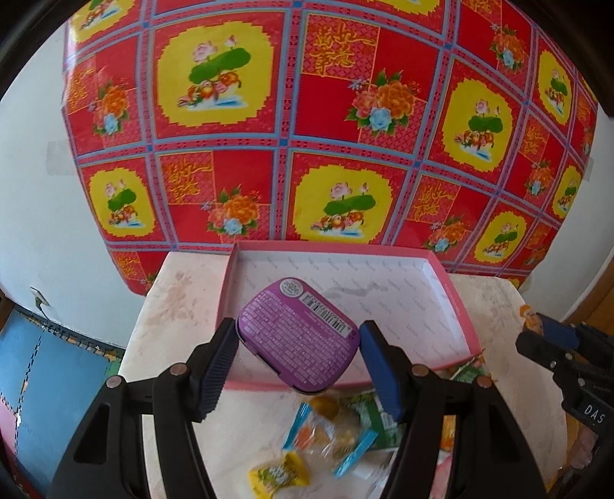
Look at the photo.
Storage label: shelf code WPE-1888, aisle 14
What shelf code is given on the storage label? WPE-1888
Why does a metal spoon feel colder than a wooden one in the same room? Metal conducts heat away from your hand faster than wood does.
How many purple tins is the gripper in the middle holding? It is holding one purple tin.
need distance the pink box located at x=457, y=307 to the purple tin located at x=297, y=338 About 9.6 in.
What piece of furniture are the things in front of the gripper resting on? Table
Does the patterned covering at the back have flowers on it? Yes, it is decorated with flowers.
